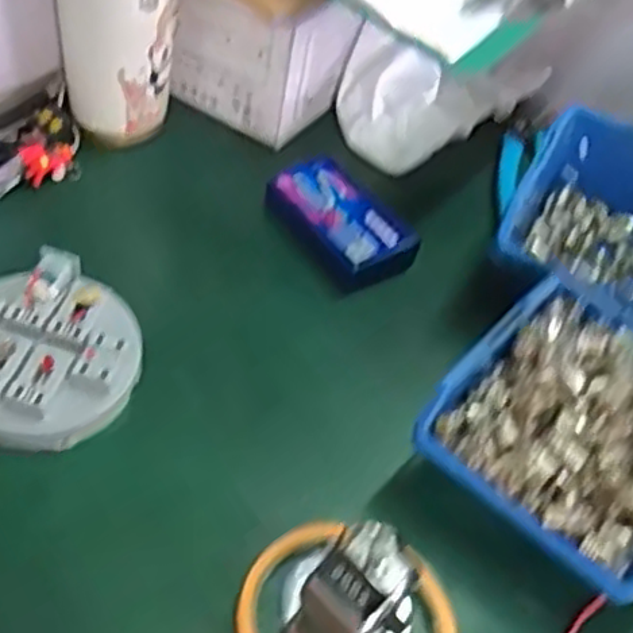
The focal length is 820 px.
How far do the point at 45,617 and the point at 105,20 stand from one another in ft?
1.14

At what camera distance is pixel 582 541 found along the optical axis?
0.36 metres

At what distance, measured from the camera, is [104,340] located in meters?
0.41

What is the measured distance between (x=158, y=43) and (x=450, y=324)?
24.3cm

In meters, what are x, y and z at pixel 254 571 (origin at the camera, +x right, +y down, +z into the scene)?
(-0.028, 0.111, 0.356)

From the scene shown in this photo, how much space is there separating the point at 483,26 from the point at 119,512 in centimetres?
33.0

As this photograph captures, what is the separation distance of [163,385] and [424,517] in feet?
0.49

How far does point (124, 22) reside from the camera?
47.7 centimetres

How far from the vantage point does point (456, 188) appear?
57.6cm

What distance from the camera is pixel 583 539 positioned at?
35.7 cm

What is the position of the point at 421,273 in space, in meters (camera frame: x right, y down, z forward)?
(0.061, -0.026, 0.512)

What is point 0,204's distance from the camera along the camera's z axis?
0.49 meters

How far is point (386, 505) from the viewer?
1.315 feet

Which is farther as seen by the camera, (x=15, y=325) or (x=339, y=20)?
(x=339, y=20)

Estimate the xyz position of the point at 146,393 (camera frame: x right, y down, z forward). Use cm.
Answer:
(-9.2, 4.1, 43.0)

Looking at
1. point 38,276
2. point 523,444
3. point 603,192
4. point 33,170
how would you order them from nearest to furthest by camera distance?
point 523,444 < point 38,276 < point 33,170 < point 603,192

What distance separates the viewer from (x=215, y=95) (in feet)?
1.86

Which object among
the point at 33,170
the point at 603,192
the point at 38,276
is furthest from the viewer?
the point at 603,192

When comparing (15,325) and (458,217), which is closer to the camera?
(15,325)

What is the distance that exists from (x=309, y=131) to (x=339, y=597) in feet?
1.18

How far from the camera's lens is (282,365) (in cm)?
46.2

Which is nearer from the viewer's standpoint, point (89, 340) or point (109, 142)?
point (89, 340)

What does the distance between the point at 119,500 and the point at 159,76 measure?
10.86 inches
